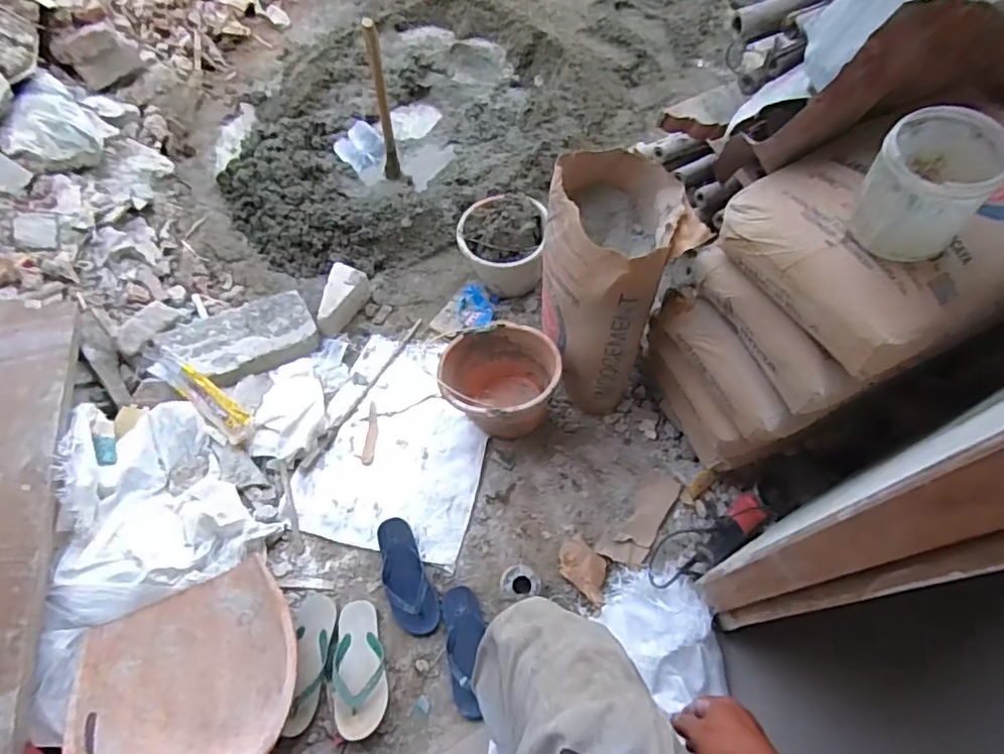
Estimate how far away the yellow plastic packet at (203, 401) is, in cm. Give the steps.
Edge pixels: (157, 356), (248, 435)
Physical span ~ 30.9 cm
Span in the image = sqrt((248 - 157)**2 + (435 - 356)**2) = 121 px
Focal length ~ 590 px
Depth = focal length * physical span / span in the image = 590 * 30.9 / 121 = 150.7 cm
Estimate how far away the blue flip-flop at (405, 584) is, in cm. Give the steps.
Edge pixels: (387, 518), (426, 636)
Physical span ~ 27.3 cm
Span in the image = sqrt((426 - 387)**2 + (636 - 518)**2) = 124 px
Depth = focal length * physical span / span in the image = 590 * 27.3 / 124 = 129.9 cm
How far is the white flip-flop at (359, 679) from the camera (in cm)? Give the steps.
Edge pixels: (359, 600), (359, 741)
Physical span ~ 29.3 cm
Span in the image = 741 - 600 = 141 px
Depth = focal length * physical span / span in the image = 590 * 29.3 / 141 = 122.6 cm
